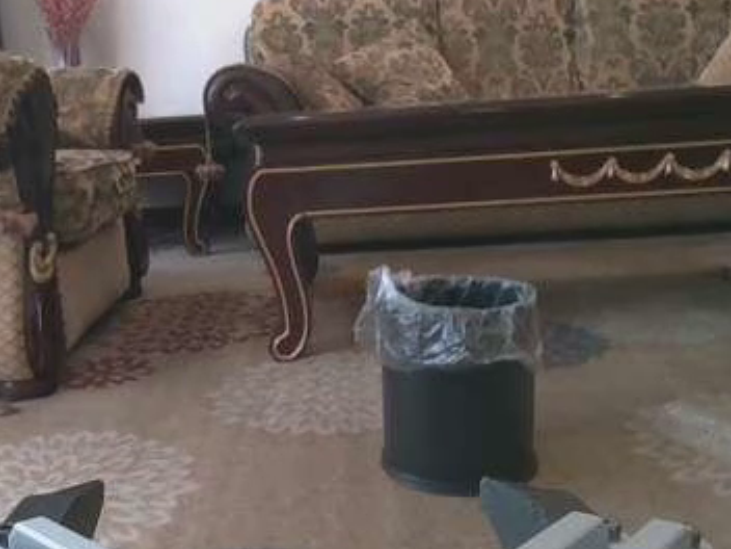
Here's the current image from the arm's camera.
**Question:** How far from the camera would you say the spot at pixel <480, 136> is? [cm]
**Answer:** 167.2 centimeters.

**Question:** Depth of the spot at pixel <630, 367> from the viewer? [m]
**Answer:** 1.644 meters.

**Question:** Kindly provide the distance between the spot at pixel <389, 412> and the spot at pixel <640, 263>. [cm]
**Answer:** 159.2 centimeters.

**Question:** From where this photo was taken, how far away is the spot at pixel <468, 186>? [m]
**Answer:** 1.697 meters.

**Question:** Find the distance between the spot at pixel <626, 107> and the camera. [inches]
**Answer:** 65.7 inches.

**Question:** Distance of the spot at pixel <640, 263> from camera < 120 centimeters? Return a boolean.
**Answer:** False

